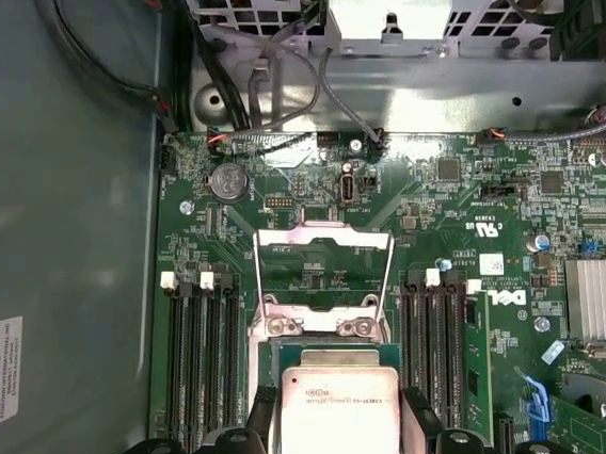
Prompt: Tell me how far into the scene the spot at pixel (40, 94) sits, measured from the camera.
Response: Close to 14.1 centimeters.

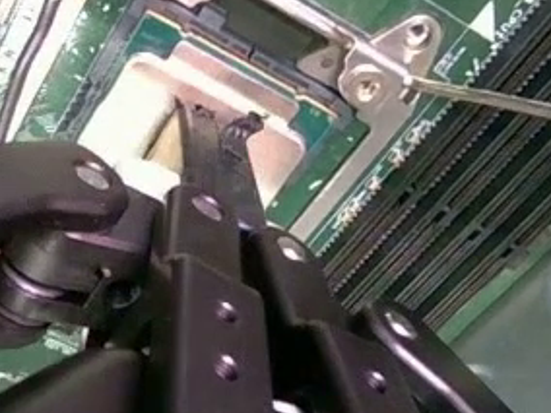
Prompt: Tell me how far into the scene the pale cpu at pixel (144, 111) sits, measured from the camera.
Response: Close to 15.4 centimeters.

